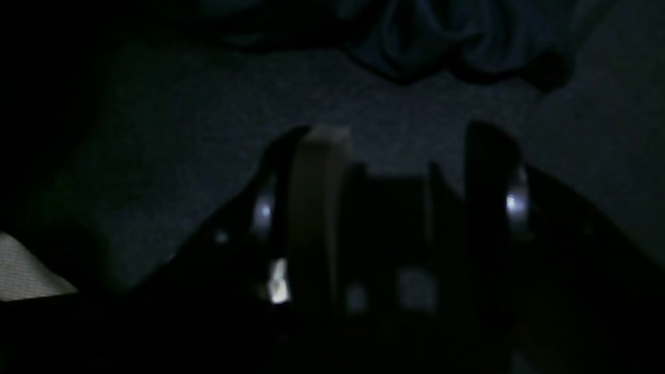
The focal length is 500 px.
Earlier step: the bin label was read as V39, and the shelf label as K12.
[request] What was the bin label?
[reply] The bin label was V39.
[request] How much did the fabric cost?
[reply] Can't tell from the photo
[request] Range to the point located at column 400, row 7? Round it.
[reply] Roughly 22 cm.
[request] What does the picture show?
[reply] A dark, blurry gripper is in front of a dark surface, with some crumpled dark fabric at the top and a bit of pale textured material at the lower left.
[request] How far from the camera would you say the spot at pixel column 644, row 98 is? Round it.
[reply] Roughly 22 cm.
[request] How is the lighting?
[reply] Very dim
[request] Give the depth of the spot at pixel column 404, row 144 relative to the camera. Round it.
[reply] Roughly 23 cm.
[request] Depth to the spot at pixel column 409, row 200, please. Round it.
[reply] Roughly 23 cm.
